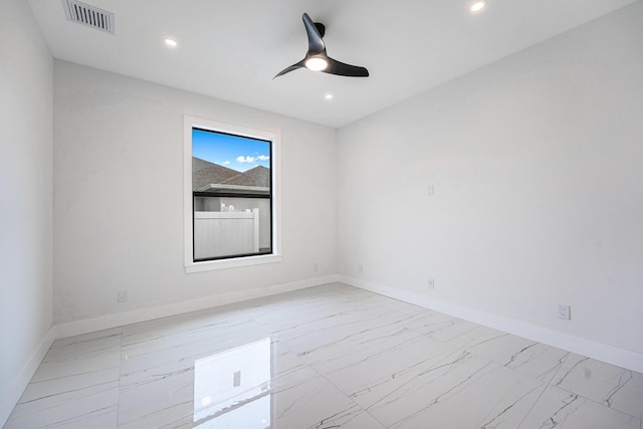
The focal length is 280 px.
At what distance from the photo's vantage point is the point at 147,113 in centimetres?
315

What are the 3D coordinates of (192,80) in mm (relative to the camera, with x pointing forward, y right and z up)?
(3156, -1469, 1520)

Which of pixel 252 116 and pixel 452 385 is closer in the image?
pixel 452 385

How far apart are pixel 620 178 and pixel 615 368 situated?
1451mm

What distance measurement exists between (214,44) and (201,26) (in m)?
0.23

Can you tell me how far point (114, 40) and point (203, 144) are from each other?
56.5 inches

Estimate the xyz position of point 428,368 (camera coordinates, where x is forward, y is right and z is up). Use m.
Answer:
(2.15, 0.83, -1.19)

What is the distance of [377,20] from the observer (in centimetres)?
223

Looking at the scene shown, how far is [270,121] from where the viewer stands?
4137 mm

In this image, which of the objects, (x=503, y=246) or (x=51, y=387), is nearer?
(x=51, y=387)

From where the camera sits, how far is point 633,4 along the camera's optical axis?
2.07 m

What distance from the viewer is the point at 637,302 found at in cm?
208

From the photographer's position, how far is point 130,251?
3033 millimetres

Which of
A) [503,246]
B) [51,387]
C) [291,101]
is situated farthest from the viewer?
[291,101]

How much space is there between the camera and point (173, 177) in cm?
332

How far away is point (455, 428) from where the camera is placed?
154 cm

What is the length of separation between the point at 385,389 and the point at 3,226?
259cm

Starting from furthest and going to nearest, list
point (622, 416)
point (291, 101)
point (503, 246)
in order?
1. point (291, 101)
2. point (503, 246)
3. point (622, 416)

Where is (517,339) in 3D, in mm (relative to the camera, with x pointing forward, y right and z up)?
(2613, 1850, -1174)

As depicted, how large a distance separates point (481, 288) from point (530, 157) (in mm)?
1407

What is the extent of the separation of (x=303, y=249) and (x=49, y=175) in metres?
3.08

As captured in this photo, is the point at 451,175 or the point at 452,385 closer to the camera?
the point at 452,385

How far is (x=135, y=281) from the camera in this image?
3.06 m
